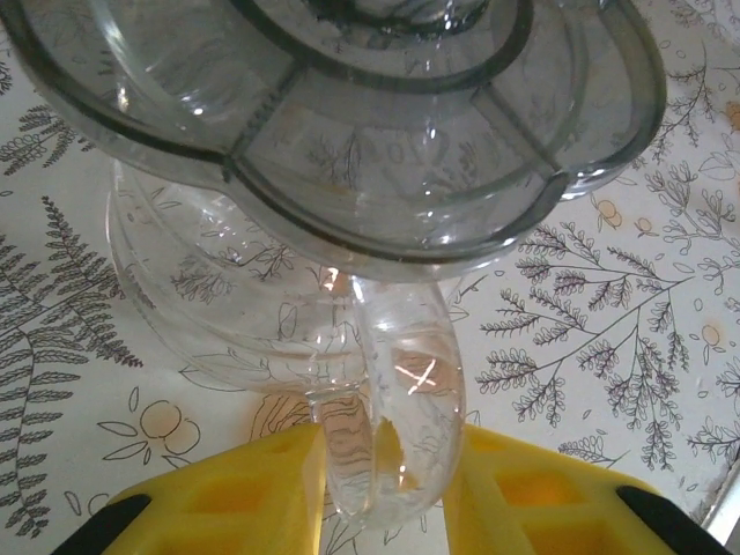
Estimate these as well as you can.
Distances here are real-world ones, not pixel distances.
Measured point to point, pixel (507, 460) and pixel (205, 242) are 115 millimetres apart.
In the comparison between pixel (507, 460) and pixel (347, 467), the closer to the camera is pixel (507, 460).
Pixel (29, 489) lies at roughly 114 millimetres from the camera.
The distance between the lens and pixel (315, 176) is 160 millimetres.
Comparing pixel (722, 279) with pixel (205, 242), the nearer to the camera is pixel (205, 242).
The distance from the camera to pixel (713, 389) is 183 millimetres.
